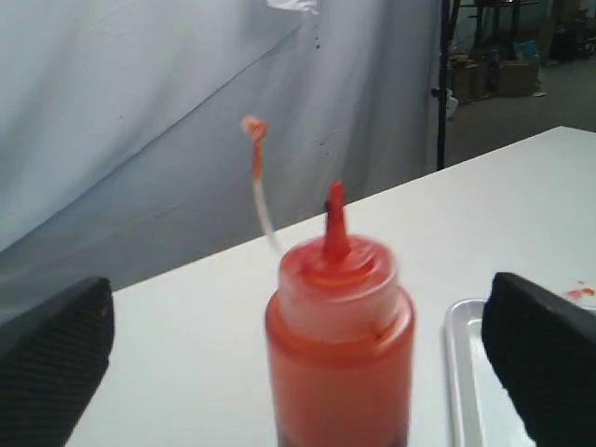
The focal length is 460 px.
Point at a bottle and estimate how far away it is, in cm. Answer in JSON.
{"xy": [340, 317], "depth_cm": 18.3}
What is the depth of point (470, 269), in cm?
49.3
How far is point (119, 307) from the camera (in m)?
0.472
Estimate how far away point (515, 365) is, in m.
0.096
